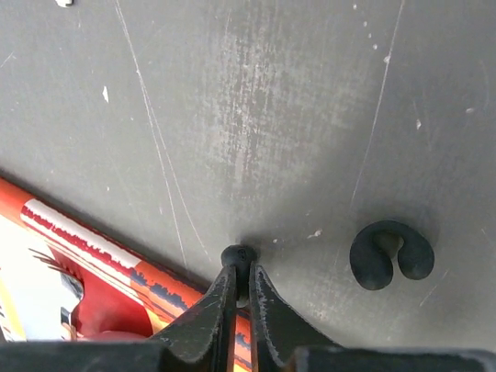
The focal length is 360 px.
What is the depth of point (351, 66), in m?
0.107
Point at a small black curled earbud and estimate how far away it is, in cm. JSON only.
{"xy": [370, 262], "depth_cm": 12.0}
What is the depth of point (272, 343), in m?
0.073
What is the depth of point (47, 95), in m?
0.184
